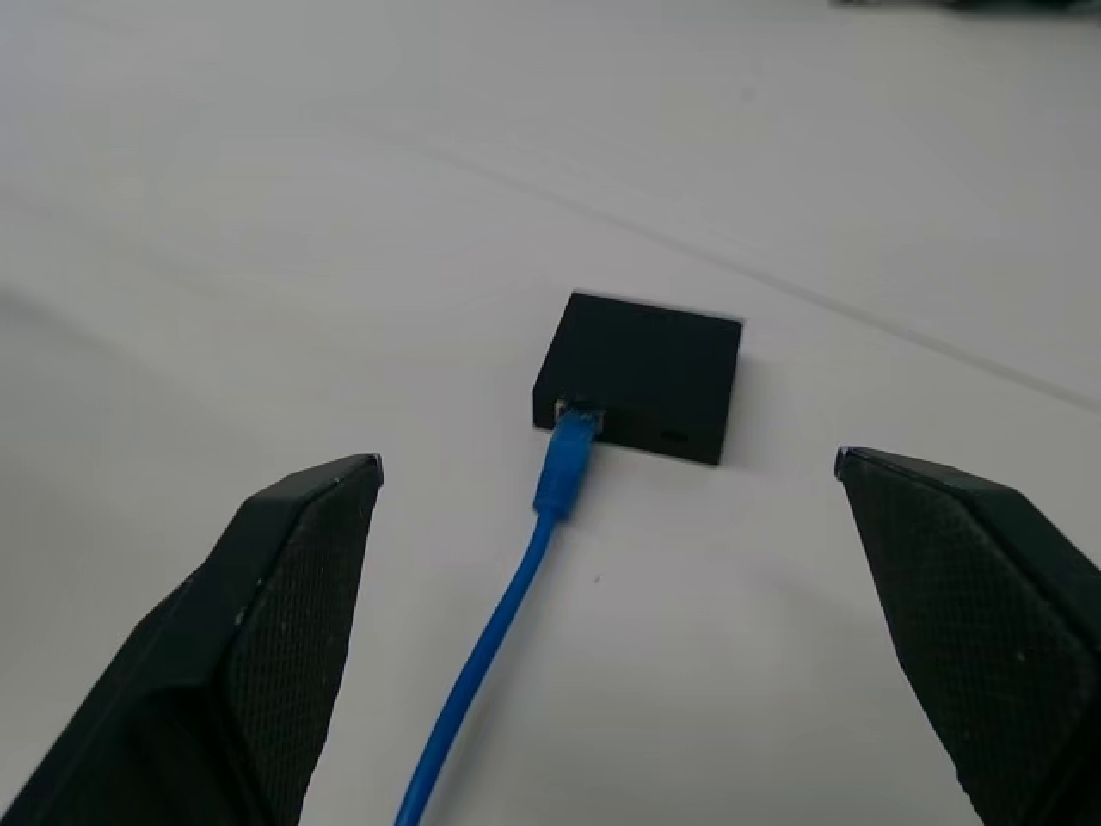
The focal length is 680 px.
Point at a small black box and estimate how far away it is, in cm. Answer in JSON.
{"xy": [647, 365], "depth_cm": 18.8}
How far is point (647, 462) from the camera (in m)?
0.19
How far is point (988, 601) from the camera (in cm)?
6.8
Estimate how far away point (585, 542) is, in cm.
17.2
